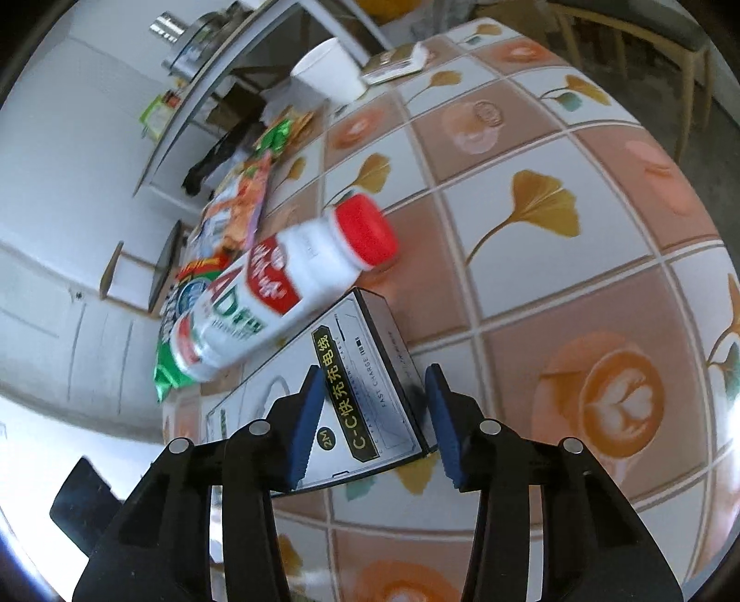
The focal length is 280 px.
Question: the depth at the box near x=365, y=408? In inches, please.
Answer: 4 inches.

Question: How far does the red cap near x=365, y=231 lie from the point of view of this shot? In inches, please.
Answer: 5 inches.

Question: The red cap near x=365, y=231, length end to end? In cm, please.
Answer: 4 centimeters.

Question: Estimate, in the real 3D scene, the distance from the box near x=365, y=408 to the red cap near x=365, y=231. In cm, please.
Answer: 8 centimeters.

